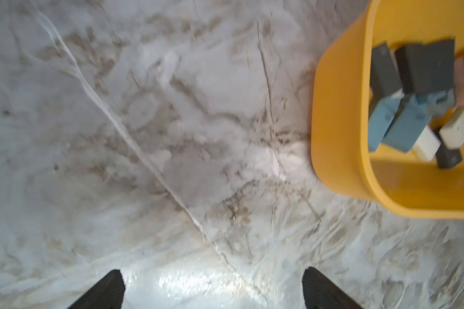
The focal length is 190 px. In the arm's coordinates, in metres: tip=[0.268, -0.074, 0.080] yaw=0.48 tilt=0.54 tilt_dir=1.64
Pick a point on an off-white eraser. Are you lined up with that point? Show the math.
Off-white eraser: pixel (427, 144)
Going straight down, the gripper lands at: (194, 235)
Error right in the image ≈ 0.254 m
Error up in the image ≈ 0.082 m
Image right, in the arm's axes = (cos(yaw), sin(yaw)) = (cos(0.48), sin(0.48)) = (0.887, 0.462)
Image up, in the arm's axes = (-sin(yaw), cos(yaw)) = (-0.462, 0.887)
Move = error right × image right + error up × image up = 0.254 × (0.887, 0.462) + 0.082 × (-0.462, 0.887) = (0.187, 0.190) m
Target = tip + move = (0.268, -0.074) + (0.187, 0.190) = (0.455, 0.116) m
Distance to move = √(0.187² + 0.190²) = 0.267 m
Lined up (within 0.02 m)? 0.267 ≥ 0.02, so no
